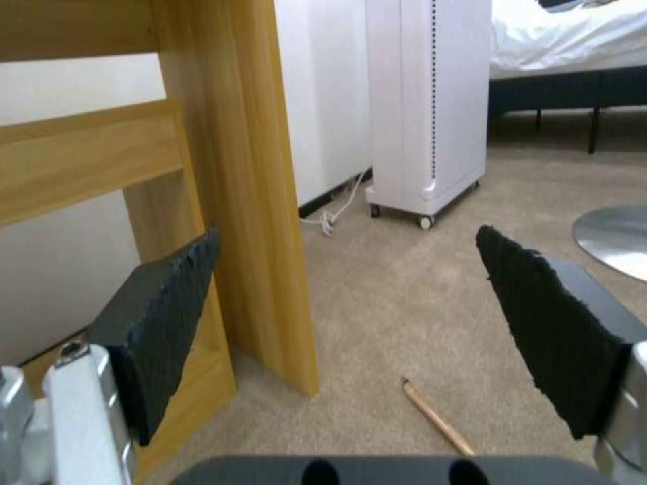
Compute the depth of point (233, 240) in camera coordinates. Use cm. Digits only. 71.4
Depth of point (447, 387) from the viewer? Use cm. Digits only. 66.3
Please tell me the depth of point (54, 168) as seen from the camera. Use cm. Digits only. 45.5
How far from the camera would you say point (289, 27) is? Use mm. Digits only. 1385
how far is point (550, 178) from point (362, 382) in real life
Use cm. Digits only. 133.8
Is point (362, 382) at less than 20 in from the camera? No
